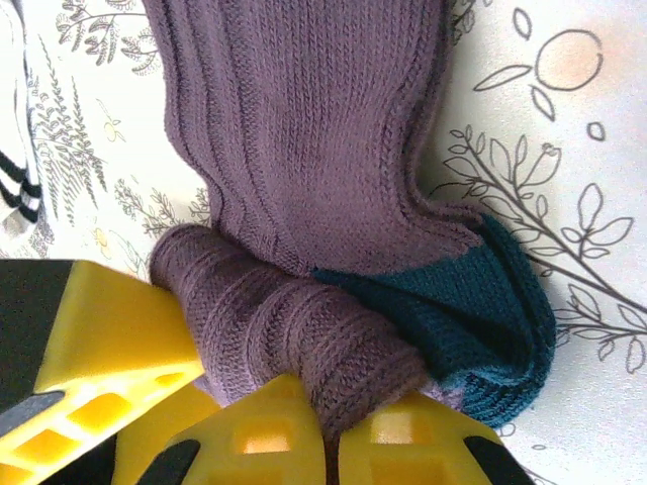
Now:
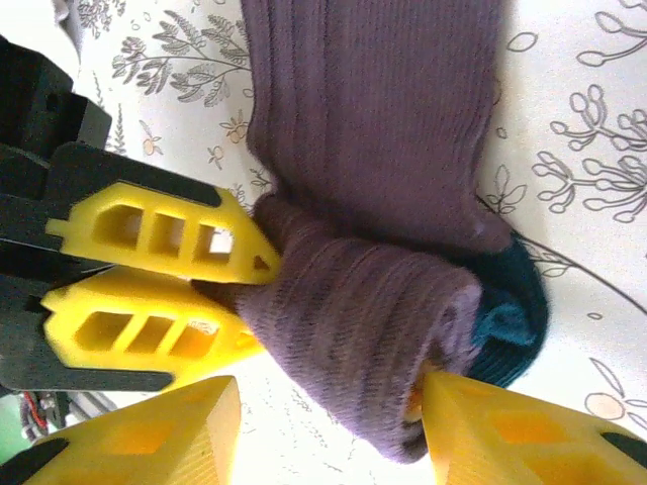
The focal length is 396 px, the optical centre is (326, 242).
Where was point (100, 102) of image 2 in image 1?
[53, 75]
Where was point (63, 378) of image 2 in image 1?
moved
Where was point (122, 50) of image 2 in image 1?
[64, 6]
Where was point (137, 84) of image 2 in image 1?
[87, 51]
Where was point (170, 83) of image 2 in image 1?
[121, 50]
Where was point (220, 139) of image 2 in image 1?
hidden
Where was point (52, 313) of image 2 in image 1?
out of view
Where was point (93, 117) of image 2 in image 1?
moved
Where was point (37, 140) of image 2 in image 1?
out of view
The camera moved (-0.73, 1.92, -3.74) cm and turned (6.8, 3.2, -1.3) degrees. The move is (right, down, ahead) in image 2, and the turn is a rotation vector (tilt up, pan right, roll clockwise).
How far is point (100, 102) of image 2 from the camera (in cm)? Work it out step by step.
In image 1: (53, 75)
Lens distortion: small
Corrected for the turn = (53, 75) rotated by (-6.8, -3.2, 1.3) degrees = (35, 116)
Shift in x = 35 - 100 = -65 px
Pixels from centre = 35 - 326 = -291 px
Depth = (focal length * move right - pixels from centre * move ahead) / shift = (396 * (-0.73) - (-291) * (-3.74)) / (-65) = (-289.08 - 1088.34) / (-65) = -1377.42 / (-65) = 21.2 cm
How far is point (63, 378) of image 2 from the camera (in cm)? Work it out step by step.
In image 1: it moved, so can't triangulate
Estimated depth: about 9.6 cm
